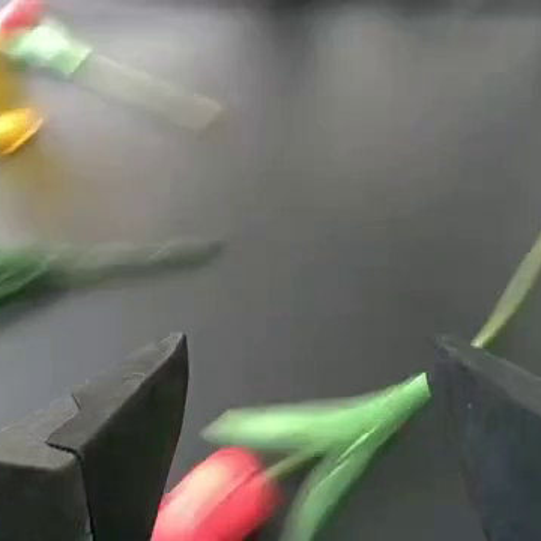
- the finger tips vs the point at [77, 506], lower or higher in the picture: higher
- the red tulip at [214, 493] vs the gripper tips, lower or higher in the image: lower
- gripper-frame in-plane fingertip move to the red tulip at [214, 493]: left: 32 mm / down: 92 mm
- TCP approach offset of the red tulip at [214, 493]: 55 mm
